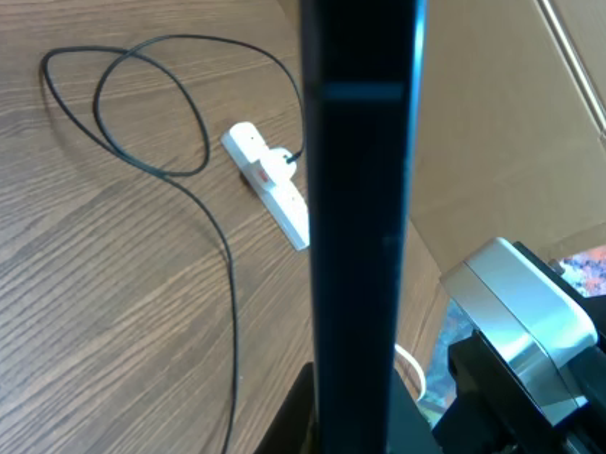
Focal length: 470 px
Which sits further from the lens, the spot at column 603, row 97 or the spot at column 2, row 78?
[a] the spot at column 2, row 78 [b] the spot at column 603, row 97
b
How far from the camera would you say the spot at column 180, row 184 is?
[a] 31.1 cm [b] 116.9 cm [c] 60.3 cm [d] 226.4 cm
c
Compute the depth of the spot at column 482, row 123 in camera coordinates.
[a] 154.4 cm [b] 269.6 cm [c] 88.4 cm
c
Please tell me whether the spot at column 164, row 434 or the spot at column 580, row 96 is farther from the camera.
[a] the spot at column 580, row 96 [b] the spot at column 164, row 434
a
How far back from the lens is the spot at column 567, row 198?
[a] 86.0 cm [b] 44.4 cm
a
